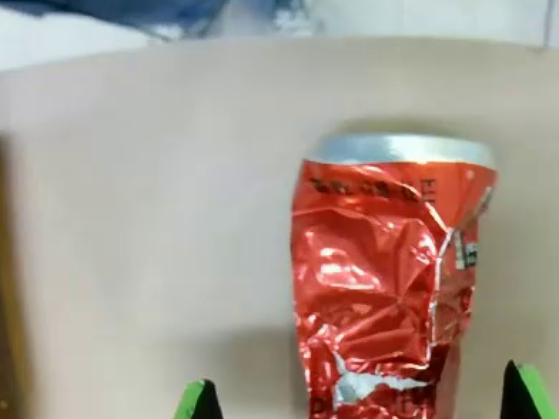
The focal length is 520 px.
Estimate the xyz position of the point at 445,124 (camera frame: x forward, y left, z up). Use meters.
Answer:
(0.152, -0.050, 0.027)

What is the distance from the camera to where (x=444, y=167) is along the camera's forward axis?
121 millimetres

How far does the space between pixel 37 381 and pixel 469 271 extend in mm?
176

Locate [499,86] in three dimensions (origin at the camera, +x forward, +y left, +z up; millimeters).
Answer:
(147, -66, 39)

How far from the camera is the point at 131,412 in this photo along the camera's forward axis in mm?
184

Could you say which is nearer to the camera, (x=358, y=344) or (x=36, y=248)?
(x=358, y=344)

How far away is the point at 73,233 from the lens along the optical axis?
0.600 feet

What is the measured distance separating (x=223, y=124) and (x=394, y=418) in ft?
0.34

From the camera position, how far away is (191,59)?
16.9cm

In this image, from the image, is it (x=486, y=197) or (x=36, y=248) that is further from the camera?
(x=36, y=248)

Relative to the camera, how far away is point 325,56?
0.523ft

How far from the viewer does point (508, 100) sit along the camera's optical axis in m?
0.15

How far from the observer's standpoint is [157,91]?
0.562ft

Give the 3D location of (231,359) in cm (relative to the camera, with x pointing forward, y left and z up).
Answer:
(17.2, 1.7, -5.1)

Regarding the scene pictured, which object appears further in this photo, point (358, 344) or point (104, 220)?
point (104, 220)

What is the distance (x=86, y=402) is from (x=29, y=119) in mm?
113

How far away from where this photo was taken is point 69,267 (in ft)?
0.61

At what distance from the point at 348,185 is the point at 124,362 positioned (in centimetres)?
11.3

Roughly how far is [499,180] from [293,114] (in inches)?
2.64

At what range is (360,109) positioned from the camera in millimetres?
157
